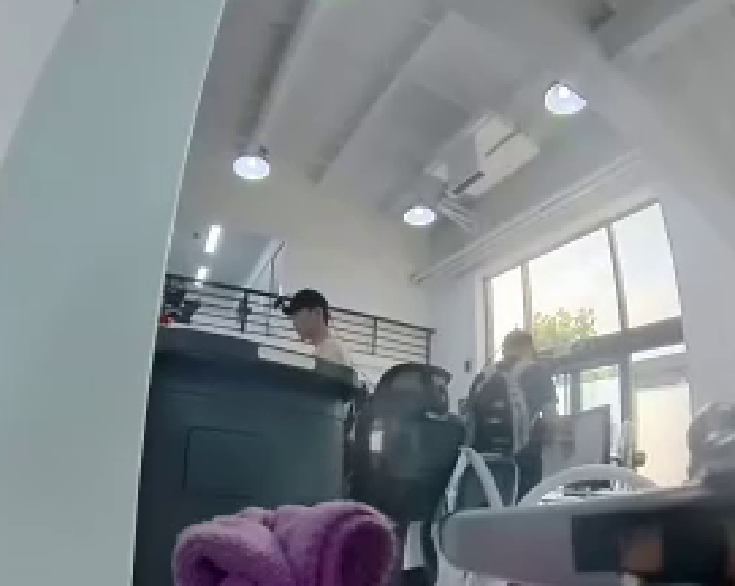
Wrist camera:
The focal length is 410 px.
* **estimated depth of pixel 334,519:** 9 centimetres
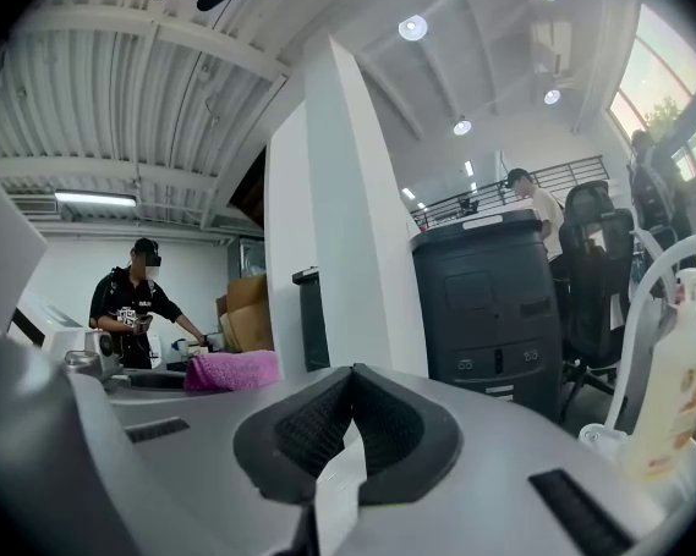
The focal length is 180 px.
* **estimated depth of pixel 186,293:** 273 centimetres
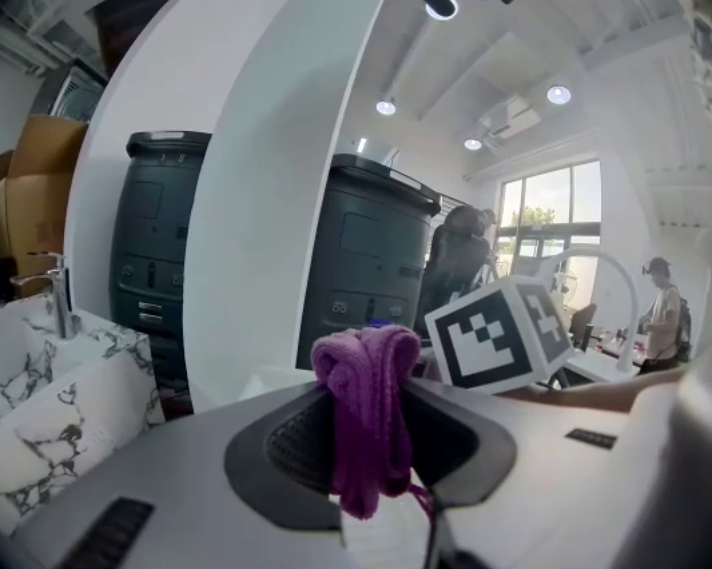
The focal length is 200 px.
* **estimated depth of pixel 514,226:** 474 centimetres
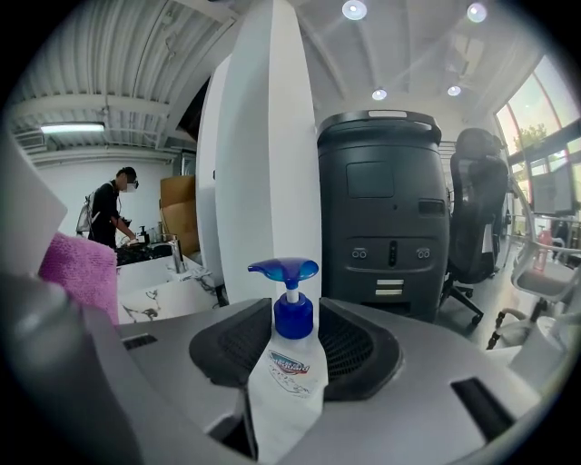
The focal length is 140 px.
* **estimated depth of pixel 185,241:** 104 centimetres
